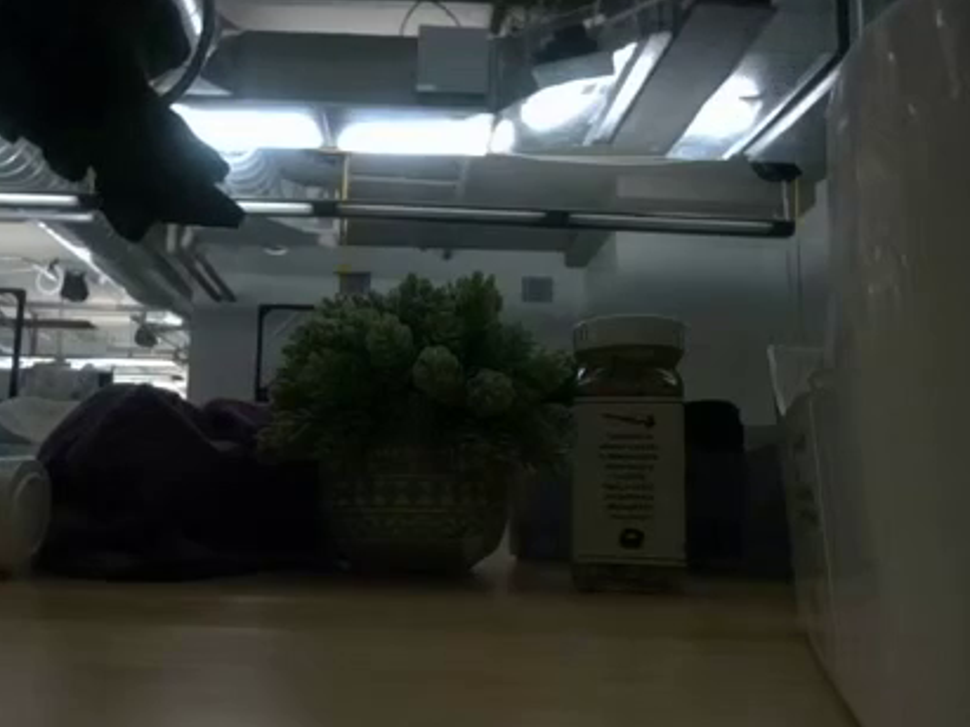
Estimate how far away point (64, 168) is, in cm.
42.6
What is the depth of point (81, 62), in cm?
36.3
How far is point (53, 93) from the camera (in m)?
0.391
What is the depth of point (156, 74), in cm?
45.2
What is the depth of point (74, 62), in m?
0.361
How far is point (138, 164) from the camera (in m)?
0.382
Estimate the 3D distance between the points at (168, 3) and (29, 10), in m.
0.106
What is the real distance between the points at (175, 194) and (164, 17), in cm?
9.4
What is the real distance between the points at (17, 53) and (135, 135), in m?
0.064
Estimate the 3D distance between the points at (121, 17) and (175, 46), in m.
0.043
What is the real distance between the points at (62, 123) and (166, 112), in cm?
4.9
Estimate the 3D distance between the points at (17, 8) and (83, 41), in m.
0.042
